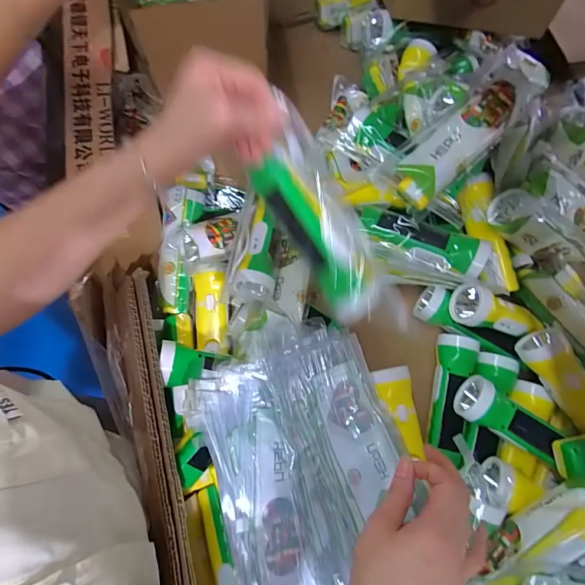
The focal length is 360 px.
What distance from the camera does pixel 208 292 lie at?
48.2cm

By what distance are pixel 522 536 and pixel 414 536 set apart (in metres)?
0.174

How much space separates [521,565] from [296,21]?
2.786 feet

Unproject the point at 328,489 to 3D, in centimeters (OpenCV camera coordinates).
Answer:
(3.8, 21.0, 38.6)

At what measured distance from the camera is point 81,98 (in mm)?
398

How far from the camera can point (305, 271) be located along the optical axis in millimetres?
456

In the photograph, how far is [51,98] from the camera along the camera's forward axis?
48.8 cm

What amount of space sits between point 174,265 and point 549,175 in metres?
0.484

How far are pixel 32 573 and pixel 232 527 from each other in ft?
0.648

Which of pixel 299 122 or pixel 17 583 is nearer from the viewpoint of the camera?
pixel 17 583

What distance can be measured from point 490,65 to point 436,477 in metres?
0.442

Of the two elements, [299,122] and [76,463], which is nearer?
[76,463]

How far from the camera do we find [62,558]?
185mm

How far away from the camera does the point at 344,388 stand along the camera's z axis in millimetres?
436

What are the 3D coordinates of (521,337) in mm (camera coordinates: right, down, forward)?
(290, 57, 460)

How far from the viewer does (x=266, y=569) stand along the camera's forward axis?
1.102 feet

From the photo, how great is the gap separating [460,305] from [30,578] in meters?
0.457

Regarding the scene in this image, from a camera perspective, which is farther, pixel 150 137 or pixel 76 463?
pixel 150 137

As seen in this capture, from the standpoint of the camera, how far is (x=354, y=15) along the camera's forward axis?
25.30 inches

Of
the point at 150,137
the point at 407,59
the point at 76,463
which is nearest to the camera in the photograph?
the point at 76,463

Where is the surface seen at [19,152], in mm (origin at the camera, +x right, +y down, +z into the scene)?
(-346, -177, 459)

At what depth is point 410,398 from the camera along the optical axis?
45.1 cm

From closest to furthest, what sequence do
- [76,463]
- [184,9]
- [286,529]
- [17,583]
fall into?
1. [17,583]
2. [76,463]
3. [286,529]
4. [184,9]
